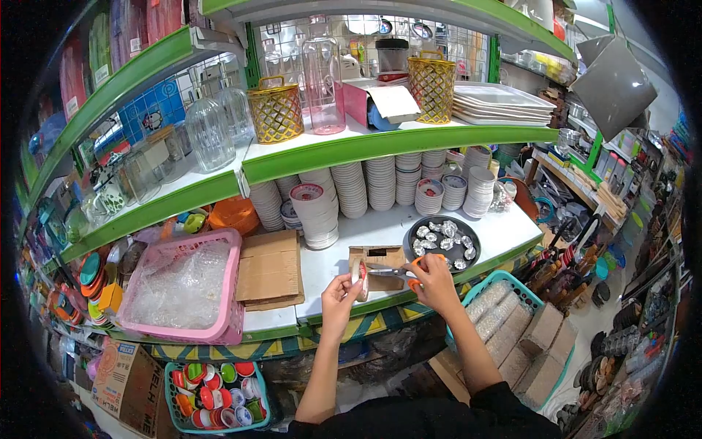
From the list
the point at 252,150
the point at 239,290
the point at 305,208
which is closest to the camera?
the point at 252,150

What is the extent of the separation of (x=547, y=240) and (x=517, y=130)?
73.8 centimetres

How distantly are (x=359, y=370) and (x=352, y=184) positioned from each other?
1010mm

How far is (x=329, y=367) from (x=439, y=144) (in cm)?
46.3

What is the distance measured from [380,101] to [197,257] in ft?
1.71

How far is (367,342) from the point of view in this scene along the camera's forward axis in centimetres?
77.5

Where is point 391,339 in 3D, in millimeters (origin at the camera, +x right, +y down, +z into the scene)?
(142, 486, 790)

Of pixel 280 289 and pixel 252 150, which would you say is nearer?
pixel 252 150

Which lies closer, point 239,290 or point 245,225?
point 239,290

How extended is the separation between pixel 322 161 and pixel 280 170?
7.4cm

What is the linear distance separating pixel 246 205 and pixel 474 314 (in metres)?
0.83

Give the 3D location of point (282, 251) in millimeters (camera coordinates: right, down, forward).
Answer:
(-191, 88, 558)

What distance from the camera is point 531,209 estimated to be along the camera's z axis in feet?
3.38

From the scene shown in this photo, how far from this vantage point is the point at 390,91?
345 mm

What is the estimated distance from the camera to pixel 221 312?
360mm

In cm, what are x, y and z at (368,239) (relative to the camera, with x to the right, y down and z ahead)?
(3.8, 6.7, 66.7)

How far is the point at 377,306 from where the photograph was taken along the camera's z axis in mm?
508

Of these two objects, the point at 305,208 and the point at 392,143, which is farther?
the point at 305,208

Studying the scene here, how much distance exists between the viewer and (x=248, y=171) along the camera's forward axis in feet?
1.10

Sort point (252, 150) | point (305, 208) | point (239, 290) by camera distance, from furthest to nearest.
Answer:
point (305, 208) → point (239, 290) → point (252, 150)

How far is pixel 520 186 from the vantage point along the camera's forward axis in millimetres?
1037

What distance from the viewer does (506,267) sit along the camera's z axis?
690mm

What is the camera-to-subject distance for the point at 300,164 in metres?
0.36
